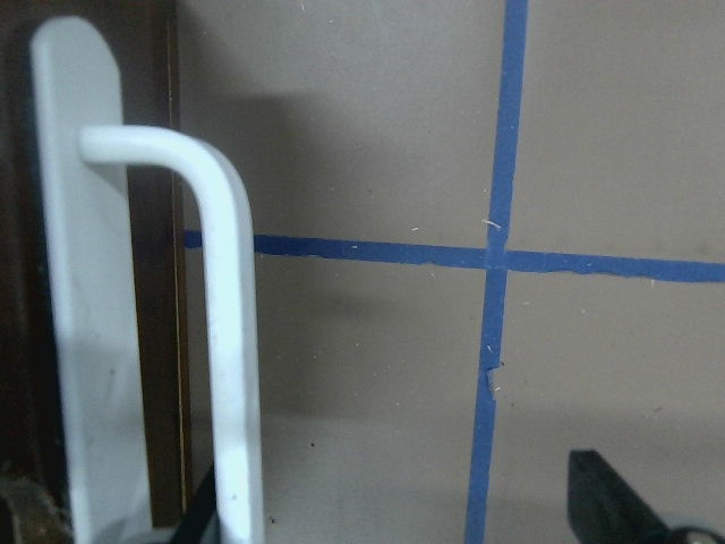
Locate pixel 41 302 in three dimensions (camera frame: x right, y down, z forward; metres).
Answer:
(-0.076, 0.008, 0.121)

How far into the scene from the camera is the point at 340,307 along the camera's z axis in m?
0.268

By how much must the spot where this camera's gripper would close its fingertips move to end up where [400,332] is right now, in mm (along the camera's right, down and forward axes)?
(5, -28, 107)

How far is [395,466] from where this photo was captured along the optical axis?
0.909 feet

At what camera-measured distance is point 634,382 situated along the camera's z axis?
0.838 ft

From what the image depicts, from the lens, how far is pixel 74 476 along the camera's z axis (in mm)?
127

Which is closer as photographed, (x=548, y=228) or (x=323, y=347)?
(x=548, y=228)

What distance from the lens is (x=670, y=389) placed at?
0.254 metres

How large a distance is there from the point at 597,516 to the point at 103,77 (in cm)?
16.1

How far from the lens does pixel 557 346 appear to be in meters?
0.258

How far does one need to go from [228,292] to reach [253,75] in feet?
0.564

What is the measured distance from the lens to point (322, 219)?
0.263 meters

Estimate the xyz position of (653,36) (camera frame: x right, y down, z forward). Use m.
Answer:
(0.127, -0.104, 0.232)

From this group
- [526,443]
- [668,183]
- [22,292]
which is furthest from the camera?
[526,443]

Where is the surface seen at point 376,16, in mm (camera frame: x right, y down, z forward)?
(4, -119, 246)

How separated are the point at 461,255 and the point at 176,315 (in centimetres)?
14.9

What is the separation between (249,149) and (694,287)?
0.225 metres

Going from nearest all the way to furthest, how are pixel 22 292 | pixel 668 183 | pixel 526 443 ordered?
pixel 22 292, pixel 668 183, pixel 526 443

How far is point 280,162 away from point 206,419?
0.474 feet

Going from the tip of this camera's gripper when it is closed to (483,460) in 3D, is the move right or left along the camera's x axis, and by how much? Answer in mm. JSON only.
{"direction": "right", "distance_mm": 48}

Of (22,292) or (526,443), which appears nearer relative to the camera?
(22,292)

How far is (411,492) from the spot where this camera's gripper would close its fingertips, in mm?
133

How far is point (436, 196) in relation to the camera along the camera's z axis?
254 mm

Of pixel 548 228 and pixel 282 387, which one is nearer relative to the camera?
pixel 548 228

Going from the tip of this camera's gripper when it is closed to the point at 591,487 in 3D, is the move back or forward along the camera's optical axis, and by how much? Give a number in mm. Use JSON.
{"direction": "back", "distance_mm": 31}

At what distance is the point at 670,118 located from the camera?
237mm
